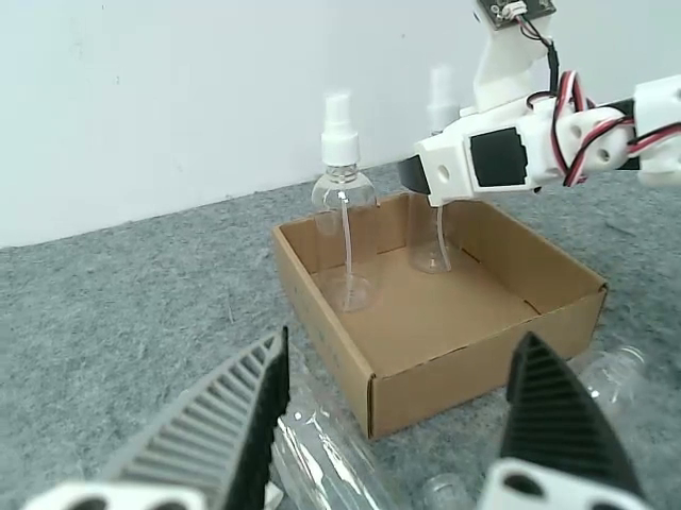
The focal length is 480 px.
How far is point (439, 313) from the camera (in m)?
0.340
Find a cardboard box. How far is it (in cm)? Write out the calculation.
Pixel: (396, 350)
Edges: (312, 339), (545, 240)
Size in the image = √((545 − 312)² + (339 − 240)²) = 253 px
Physical size ≈ 16.7 cm
Distance from the camera = focal length × physical size ÷ size in the image = 480 × 16.7 ÷ 253 = 31.7 cm
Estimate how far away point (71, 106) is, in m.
0.398
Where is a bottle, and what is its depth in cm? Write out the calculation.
Pixel: (344, 193)
Edges: (313, 204), (376, 200)
Size in the image = √((376 − 313)² + (204 − 200)²) = 63 px
Physical size ≈ 4.2 cm
Distance from the camera = focal length × physical size ÷ size in the image = 480 × 4.2 ÷ 63 = 32.0 cm
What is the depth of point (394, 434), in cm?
25.8
